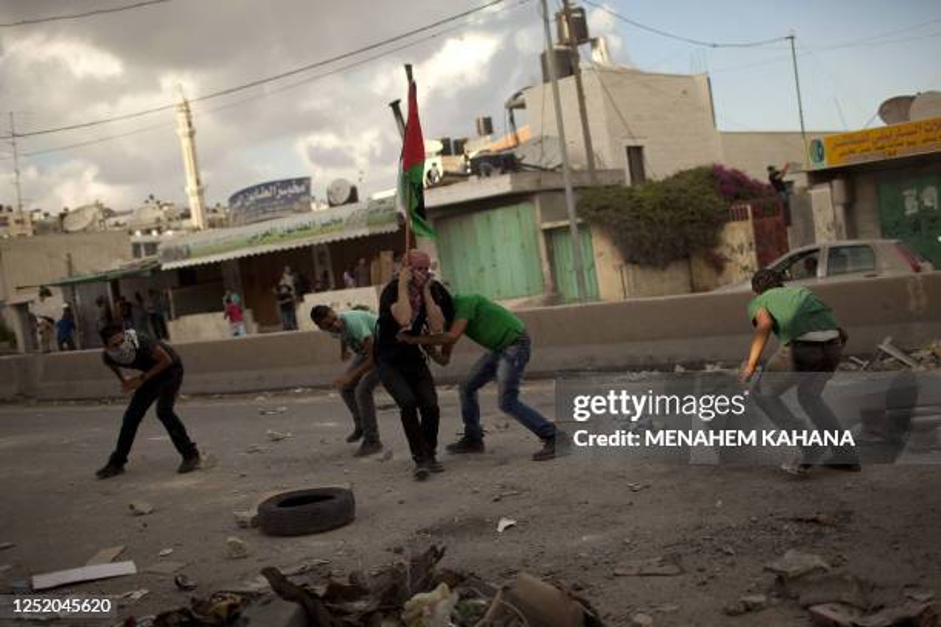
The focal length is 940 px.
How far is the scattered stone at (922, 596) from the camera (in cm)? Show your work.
Edges: (906, 593), (934, 598)
True span ≈ 12.5 cm
Apparent span = √((934 - 906)² + (598 - 593)²) = 28 px
Distance from the camera = focal length · true span / apparent span = 940 · 12.5 / 28 = 419.6 cm
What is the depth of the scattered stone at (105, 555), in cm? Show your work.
Edges: (86, 564), (124, 547)
True span ≈ 28.4 cm
Apparent span = √((124 - 86)² + (564 - 547)²) = 42 px
Distance from the camera = focal length · true span / apparent span = 940 · 28.4 / 42 = 635.6 cm
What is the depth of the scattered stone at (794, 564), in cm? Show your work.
Edges: (767, 571), (822, 556)
True span ≈ 26.3 cm
Apparent span = √((822 - 767)² + (571 - 556)²) = 57 px
Distance from the camera = focal length · true span / apparent span = 940 · 26.3 / 57 = 433.7 cm
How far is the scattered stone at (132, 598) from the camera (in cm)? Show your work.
Edges: (118, 599), (150, 592)
True span ≈ 18.8 cm
Apparent span = √((150 - 118)² + (599 - 592)²) = 33 px
Distance from the camera = focal length · true span / apparent span = 940 · 18.8 / 33 = 535.5 cm
